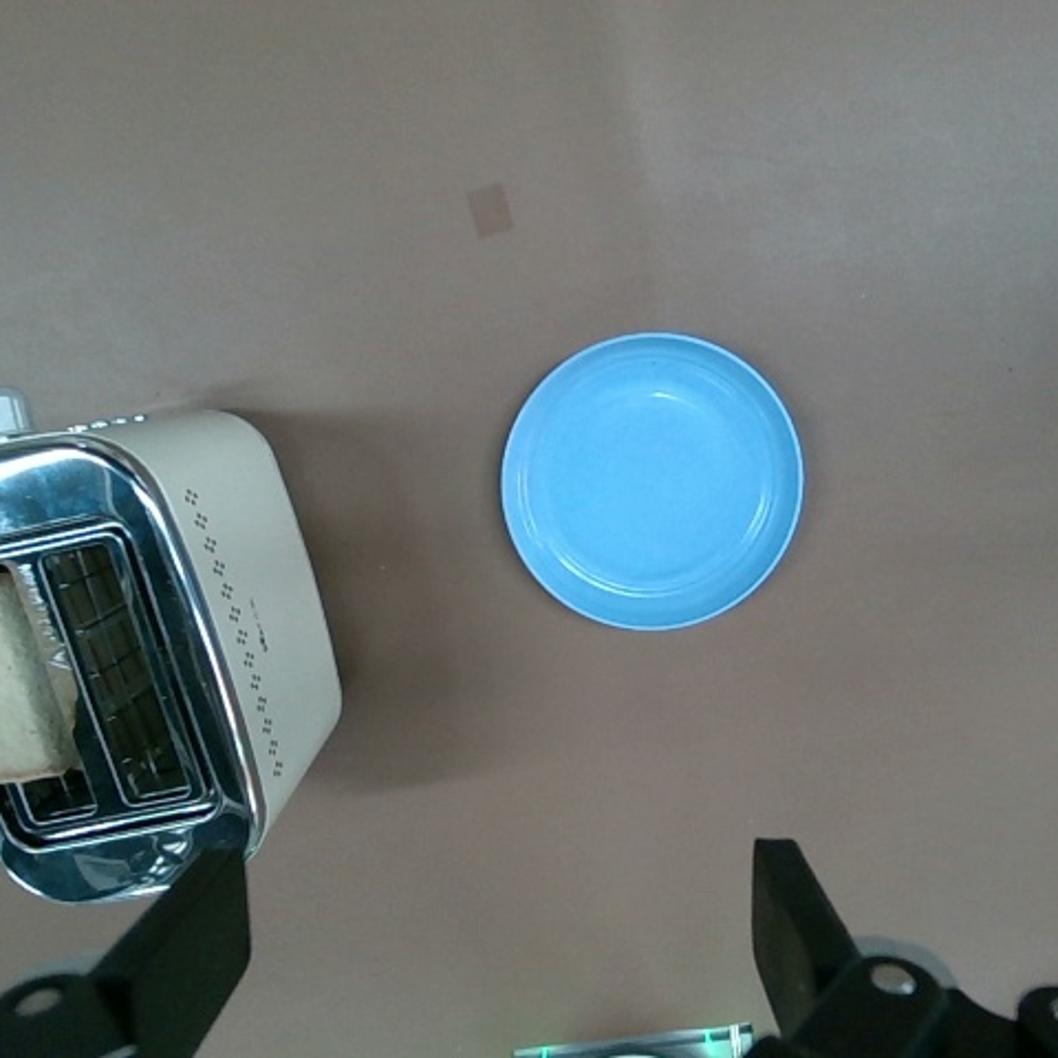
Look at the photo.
Give your best guess for how wide the blue plate is. Answer: About 202 mm.
Do you think the blue plate or the cream toaster is closer to the camera? Answer: The cream toaster.
